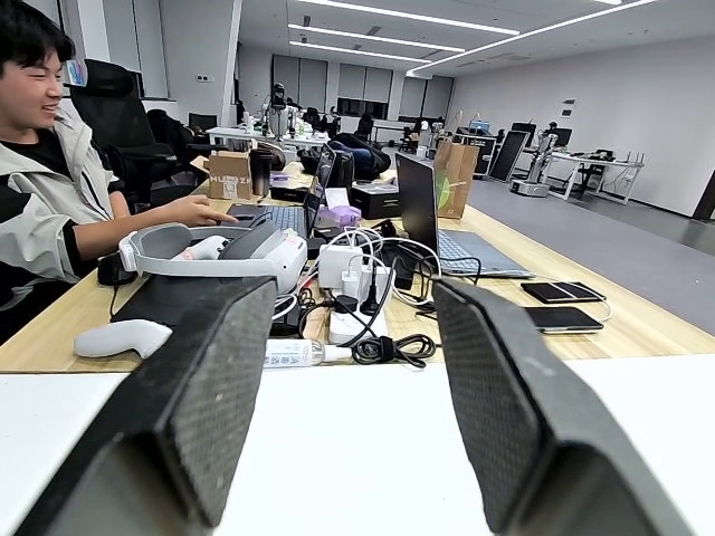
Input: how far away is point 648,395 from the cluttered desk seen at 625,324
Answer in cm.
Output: 24.1 centimeters
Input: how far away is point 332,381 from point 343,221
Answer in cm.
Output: 66.3 centimeters
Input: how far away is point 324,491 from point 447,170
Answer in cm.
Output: 123.3 centimeters
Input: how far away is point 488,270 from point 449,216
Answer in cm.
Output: 57.8 centimeters
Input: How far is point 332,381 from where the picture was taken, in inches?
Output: 17.3 inches
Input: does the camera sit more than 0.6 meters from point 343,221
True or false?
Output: true
